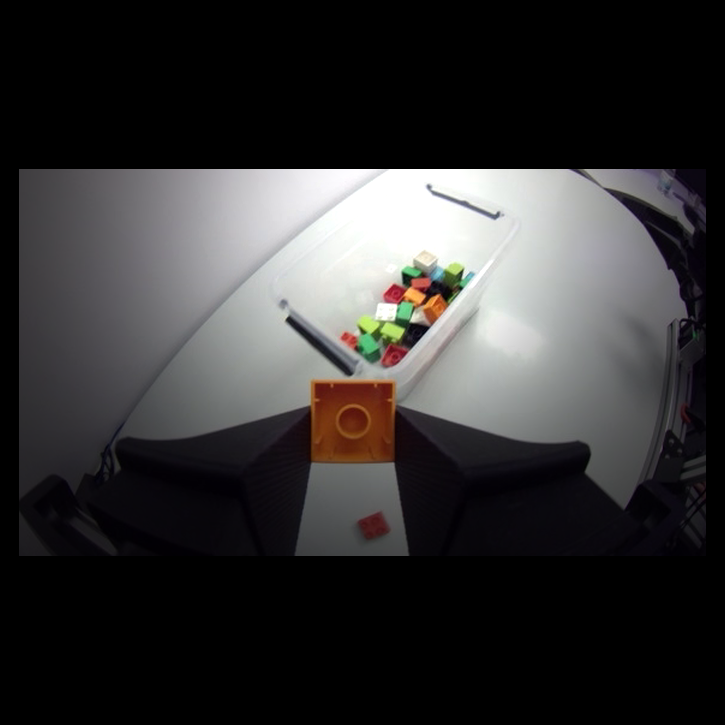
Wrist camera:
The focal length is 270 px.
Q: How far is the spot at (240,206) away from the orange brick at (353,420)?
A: 21.3 inches.
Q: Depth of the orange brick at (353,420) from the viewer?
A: 4.2 inches.
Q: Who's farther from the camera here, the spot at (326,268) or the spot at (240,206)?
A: The spot at (240,206).
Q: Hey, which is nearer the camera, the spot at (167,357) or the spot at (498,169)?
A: The spot at (167,357).
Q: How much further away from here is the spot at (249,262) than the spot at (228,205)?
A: 4.9 inches.
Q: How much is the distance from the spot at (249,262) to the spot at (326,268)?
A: 12.9 inches.
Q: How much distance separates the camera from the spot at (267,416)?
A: 16.3 inches.
